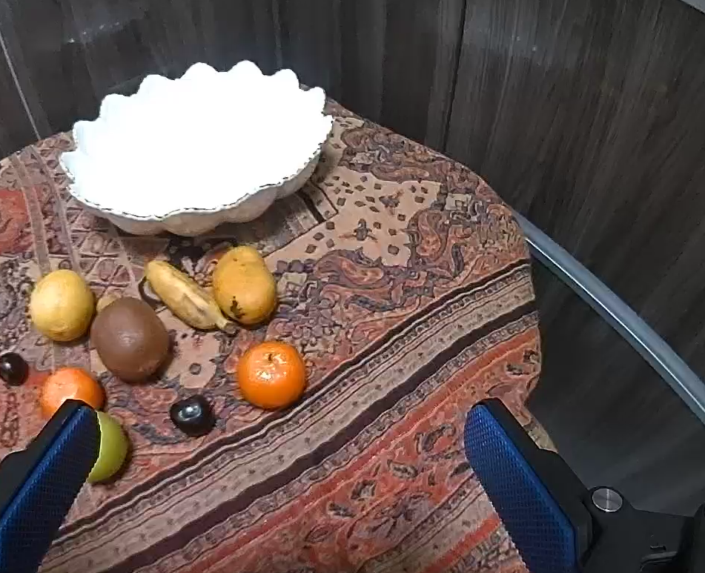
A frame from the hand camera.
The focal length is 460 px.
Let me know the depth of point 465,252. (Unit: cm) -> Around 42 cm
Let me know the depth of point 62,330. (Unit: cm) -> Around 30 cm
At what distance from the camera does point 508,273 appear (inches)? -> Around 16 in
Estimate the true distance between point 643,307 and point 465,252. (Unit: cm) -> Around 22 cm
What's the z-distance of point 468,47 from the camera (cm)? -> Around 45 cm
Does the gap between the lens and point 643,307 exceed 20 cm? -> Yes
